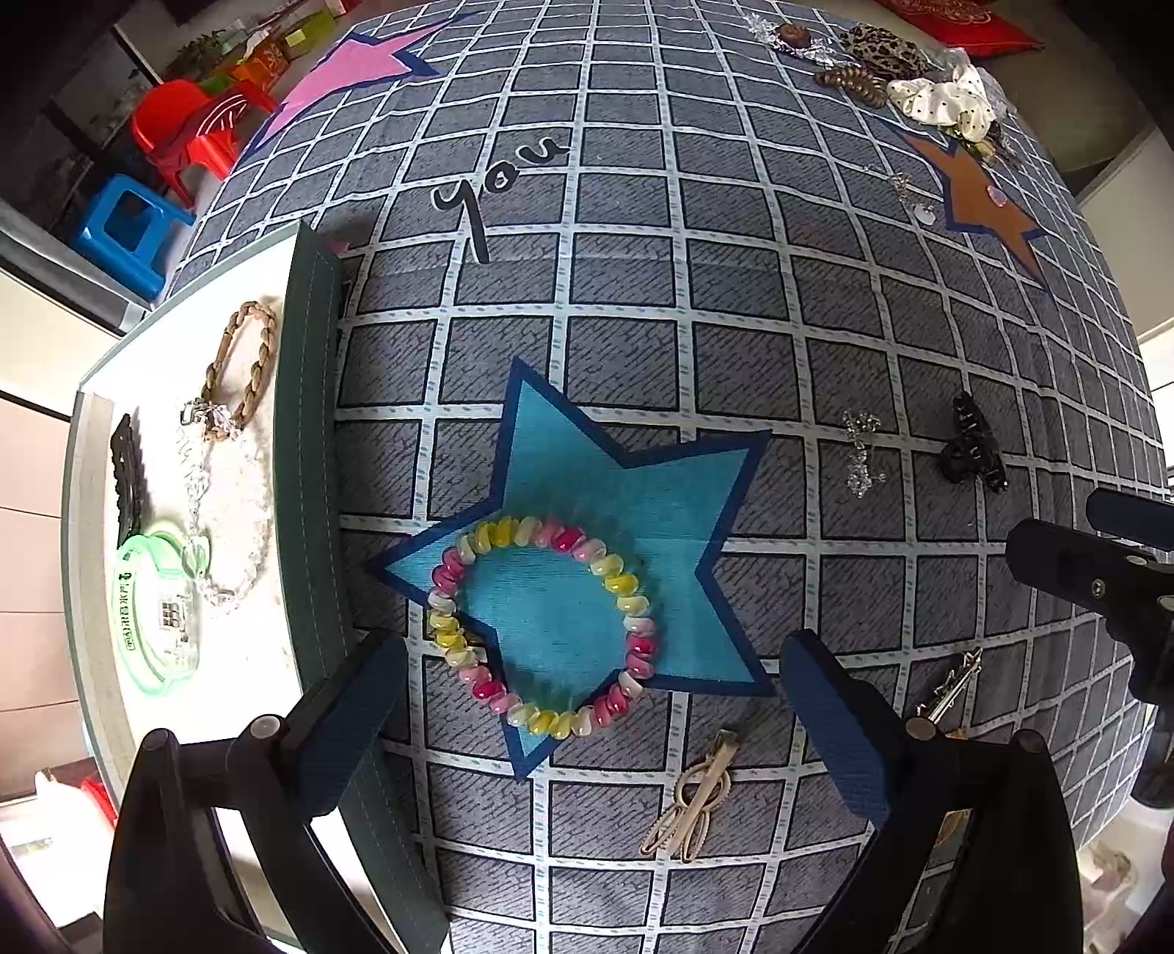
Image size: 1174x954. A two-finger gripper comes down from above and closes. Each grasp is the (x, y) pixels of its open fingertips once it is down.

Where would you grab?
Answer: [[445, 520], [645, 723]]

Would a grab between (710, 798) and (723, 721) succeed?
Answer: No

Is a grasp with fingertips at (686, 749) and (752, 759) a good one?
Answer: Yes

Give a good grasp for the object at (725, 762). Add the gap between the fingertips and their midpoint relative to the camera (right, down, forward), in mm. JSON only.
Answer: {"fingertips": [[682, 762], [737, 780]], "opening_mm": 22, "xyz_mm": [39, 88, 126]}

